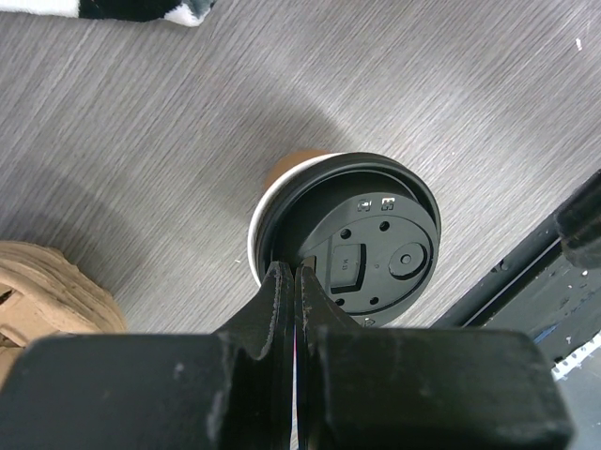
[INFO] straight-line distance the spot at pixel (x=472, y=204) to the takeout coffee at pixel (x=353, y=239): 18.0 centimetres.
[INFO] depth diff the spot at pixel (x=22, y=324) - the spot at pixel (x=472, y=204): -5.3 centimetres.
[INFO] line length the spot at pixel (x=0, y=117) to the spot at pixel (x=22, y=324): 12.9 centimetres.
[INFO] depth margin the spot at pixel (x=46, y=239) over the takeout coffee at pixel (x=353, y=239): 9.5 centimetres.
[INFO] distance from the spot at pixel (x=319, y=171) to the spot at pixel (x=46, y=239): 20.5 centimetres.
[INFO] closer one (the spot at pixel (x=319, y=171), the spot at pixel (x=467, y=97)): The spot at pixel (x=319, y=171).
